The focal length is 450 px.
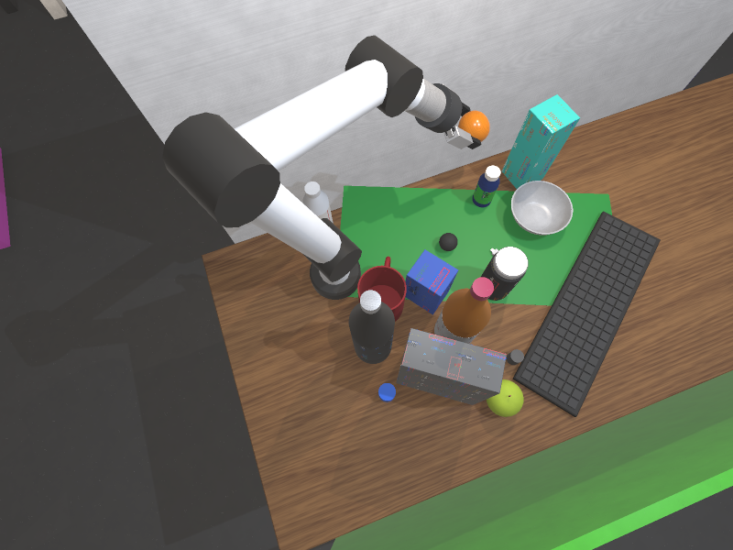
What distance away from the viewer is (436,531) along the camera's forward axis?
1.019m

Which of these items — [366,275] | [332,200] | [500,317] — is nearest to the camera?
[366,275]

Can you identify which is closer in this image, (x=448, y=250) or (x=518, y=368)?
(x=518, y=368)

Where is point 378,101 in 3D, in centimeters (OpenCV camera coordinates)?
(1.8, -24.7, 63.6)

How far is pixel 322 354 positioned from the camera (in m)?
0.905

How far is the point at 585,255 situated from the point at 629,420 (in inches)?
32.22

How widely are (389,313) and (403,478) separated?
0.327 meters

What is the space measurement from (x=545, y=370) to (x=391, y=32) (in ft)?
2.633

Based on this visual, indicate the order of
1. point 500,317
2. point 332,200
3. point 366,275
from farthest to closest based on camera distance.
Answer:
1. point 332,200
2. point 500,317
3. point 366,275

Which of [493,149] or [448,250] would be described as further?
[493,149]

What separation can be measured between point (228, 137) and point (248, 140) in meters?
0.025

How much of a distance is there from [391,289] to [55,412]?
5.106 ft

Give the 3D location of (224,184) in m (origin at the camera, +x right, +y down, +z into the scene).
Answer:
(-0.134, -0.085, 0.420)

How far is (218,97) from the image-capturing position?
1001mm

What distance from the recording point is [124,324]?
6.048 ft

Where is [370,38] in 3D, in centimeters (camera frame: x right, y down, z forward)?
(0.6, -34.8, 65.8)

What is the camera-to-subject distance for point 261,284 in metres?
0.961

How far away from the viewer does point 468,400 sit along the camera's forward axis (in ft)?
2.674

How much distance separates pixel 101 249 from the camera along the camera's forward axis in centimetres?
196.7

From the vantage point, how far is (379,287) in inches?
37.31

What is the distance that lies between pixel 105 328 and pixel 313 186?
1429 mm

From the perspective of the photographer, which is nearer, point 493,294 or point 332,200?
point 493,294

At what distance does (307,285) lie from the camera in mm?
958
